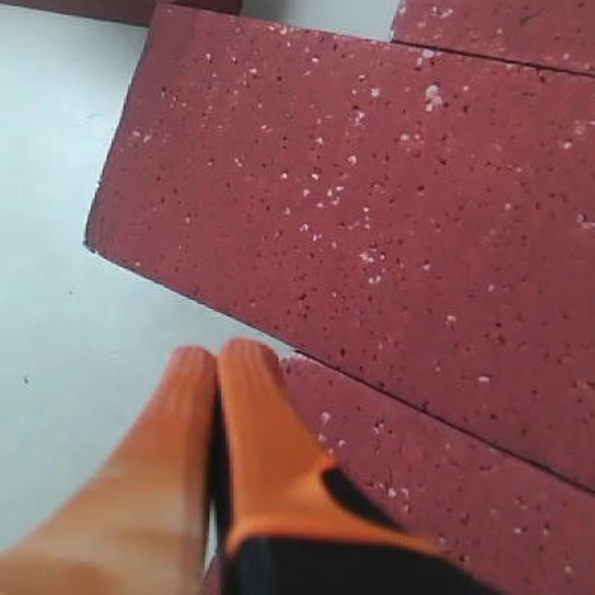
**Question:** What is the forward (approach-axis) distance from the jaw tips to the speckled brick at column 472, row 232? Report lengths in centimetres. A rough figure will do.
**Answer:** Approximately 12 cm.

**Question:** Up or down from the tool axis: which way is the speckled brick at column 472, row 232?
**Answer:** Move the gripper down.

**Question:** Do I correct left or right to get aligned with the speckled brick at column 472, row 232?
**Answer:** Going by the photo, right.

